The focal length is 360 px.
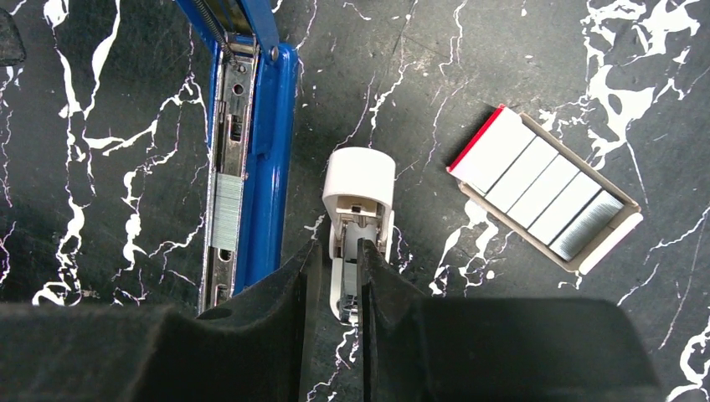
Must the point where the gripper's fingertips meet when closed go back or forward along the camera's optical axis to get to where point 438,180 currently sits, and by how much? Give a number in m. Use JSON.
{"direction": "forward", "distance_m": 0.024}

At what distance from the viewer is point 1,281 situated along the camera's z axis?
21.6 cm

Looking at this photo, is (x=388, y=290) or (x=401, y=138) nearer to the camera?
(x=388, y=290)

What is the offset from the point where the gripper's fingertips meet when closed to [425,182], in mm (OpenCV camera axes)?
(41, -28, 25)

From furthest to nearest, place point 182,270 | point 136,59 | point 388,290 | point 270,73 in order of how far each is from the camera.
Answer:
point 182,270 → point 136,59 → point 270,73 → point 388,290

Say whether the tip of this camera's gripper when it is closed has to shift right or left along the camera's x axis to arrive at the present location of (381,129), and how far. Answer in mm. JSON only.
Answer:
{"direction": "right", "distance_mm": 20}

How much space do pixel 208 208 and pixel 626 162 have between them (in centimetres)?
18.6

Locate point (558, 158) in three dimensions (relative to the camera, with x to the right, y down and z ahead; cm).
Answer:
(9.0, -2.0, 15.9)

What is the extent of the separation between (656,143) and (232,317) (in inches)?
7.35

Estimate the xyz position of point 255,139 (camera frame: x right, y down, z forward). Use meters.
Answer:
(-0.041, -0.027, 0.150)

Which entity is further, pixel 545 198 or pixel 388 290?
pixel 545 198

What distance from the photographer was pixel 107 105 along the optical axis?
180 millimetres

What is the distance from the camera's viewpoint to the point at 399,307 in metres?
0.08

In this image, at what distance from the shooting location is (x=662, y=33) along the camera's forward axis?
0.483 ft

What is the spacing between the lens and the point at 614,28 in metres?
0.15

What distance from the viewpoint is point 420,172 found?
0.17m

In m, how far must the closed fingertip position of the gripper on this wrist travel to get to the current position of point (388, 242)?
0.03

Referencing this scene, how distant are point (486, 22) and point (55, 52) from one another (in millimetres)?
203

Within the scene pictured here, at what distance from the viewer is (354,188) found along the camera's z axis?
110 mm

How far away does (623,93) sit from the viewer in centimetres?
15.5

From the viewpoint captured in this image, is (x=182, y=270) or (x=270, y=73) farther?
(x=182, y=270)

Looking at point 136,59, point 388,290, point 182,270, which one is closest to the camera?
point 388,290

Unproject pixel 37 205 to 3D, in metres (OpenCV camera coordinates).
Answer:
(-0.177, 0.000, 0.200)

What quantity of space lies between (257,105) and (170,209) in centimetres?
8.7

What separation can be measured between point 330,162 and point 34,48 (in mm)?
172

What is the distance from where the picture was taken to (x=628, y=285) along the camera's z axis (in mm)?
177

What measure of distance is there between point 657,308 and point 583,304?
198mm
